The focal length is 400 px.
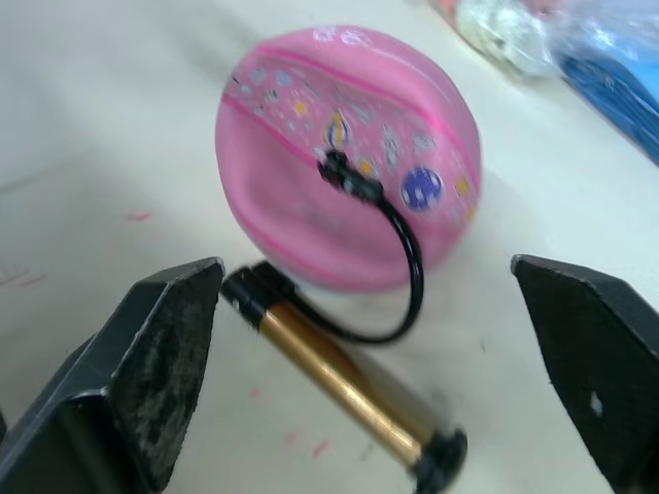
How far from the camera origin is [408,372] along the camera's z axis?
281 mm

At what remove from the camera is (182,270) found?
0.084 meters

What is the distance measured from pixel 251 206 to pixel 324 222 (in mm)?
46

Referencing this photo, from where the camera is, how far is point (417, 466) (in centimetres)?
23.0

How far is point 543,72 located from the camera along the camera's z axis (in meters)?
0.468

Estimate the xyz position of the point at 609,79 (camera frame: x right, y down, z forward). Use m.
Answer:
(0.316, -0.186, 0.455)

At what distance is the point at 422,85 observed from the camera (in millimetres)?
217

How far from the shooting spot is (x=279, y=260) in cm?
25.4

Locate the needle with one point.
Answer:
[344,177]

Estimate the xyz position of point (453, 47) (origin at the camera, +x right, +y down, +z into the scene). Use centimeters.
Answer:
(16.0, -25.5, 52.4)

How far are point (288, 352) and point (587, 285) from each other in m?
0.216

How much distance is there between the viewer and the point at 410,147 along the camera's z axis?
23.0 cm

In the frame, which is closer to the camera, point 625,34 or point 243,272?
point 243,272

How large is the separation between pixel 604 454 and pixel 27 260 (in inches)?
14.01

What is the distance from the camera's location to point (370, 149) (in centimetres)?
24.8

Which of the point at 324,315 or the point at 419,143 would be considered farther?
the point at 324,315

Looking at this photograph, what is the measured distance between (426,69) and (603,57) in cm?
37.0

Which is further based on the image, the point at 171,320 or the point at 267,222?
the point at 267,222
